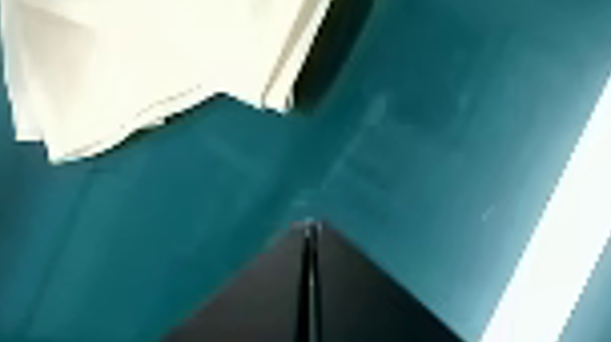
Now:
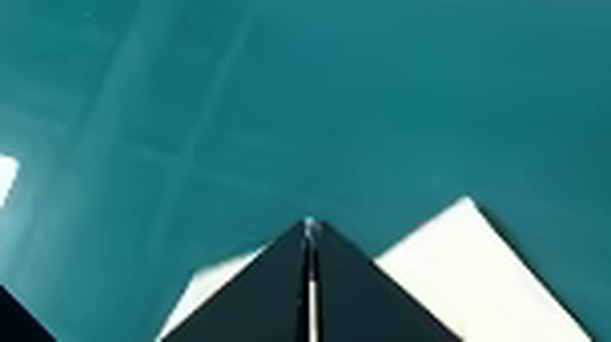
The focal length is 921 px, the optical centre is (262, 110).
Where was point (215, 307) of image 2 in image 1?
on the gripper
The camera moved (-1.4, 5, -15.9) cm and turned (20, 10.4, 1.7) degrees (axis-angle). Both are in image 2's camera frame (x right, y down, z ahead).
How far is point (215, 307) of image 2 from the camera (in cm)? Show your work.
Match in image 1: it moves with the camera, so can't triangulate
Depth: about 12.8 cm
